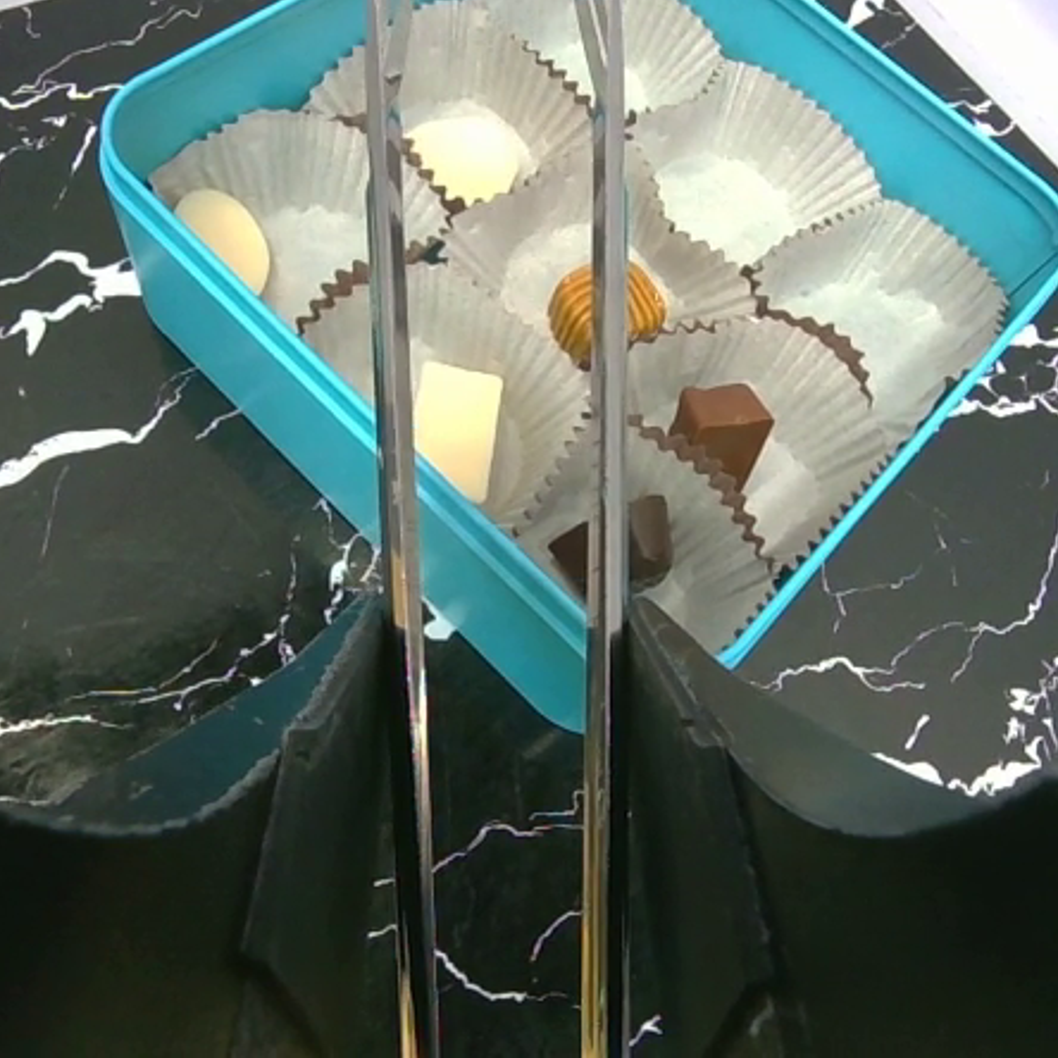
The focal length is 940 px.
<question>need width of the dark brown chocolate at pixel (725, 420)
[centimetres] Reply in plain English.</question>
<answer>The real width of the dark brown chocolate at pixel (725, 420) is roughly 2.3 centimetres.</answer>
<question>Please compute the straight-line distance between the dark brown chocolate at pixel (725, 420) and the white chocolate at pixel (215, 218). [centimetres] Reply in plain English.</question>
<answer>Measured in 3D, the distance from the dark brown chocolate at pixel (725, 420) to the white chocolate at pixel (215, 218) is 14.4 centimetres.</answer>
